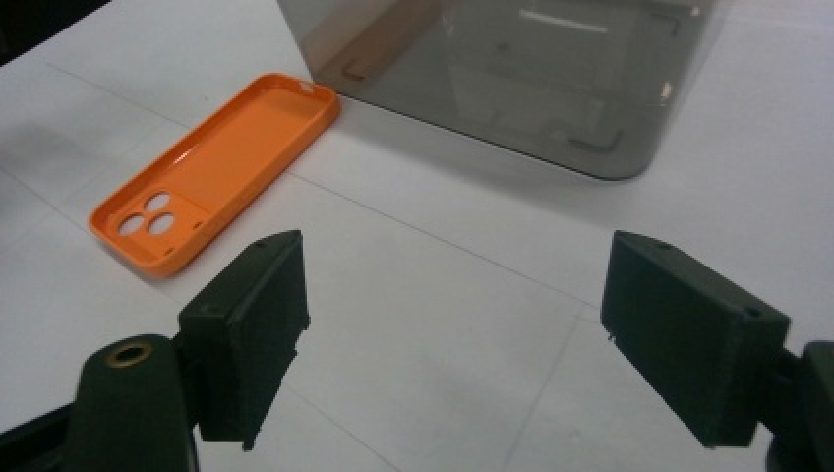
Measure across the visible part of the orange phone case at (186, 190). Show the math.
Real size ~ 15.4 cm
Edge pixels: (121, 254), (301, 81)
Size in pixels = sqrt((301 - 121)**2 + (254 - 81)**2) = 250 px
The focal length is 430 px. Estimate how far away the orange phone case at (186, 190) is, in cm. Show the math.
Depth = focal length * real size / size in pixels = 430 * 15.4 / 250 = 26.5 cm
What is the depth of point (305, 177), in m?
0.247
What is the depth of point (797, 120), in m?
0.211
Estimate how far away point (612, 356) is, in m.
0.163
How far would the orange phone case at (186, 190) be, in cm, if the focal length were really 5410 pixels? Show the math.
Depth = focal length * real size / size in pixels = 5410 * 15.4 / 250 = 333.3 cm
